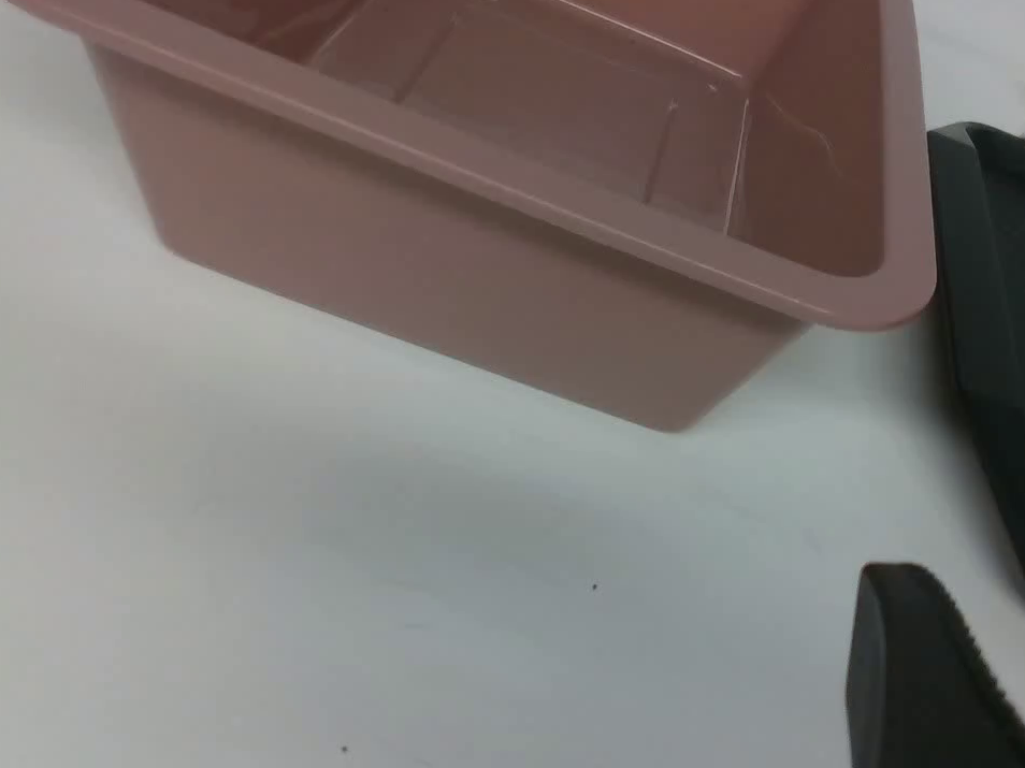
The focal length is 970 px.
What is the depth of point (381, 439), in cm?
25.6
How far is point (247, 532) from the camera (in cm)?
22.5
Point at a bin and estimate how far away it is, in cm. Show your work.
Position in the image: (457, 262)
Endpoints: (148, 213), (929, 213)
Apparent span = 929 - 148 = 781 px
Physical span: about 20.3 cm
Depth = focal length * physical span / apparent span = 970 * 20.3 / 781 = 25.2 cm
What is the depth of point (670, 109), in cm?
42.7
